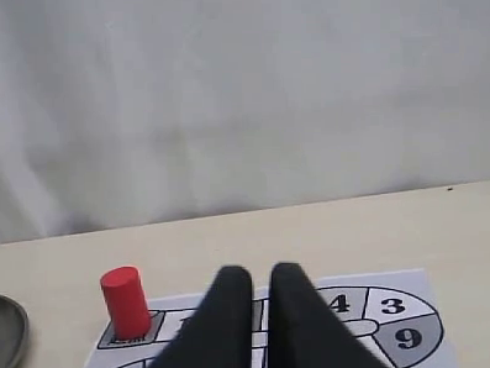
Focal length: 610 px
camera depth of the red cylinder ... 524mm
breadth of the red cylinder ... 32mm
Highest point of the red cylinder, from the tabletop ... 56mm
